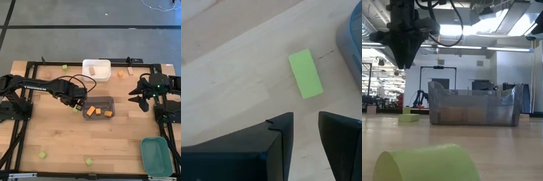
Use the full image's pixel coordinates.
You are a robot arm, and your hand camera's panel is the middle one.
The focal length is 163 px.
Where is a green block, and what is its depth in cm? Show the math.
Location: (305, 73)
Edge pixels: (298, 52), (312, 96)
Apparent size = √((312 − 298)² + (96 − 52)²) = 46 px
Physical size ≈ 6.1 cm
Distance = focal length × physical size ÷ apparent size = 163 × 6.1 ÷ 46 = 21.6 cm
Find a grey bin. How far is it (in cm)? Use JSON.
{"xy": [356, 56], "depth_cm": 15.5}
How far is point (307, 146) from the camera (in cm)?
25.2
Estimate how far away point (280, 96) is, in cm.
23.4
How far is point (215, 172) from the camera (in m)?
0.039
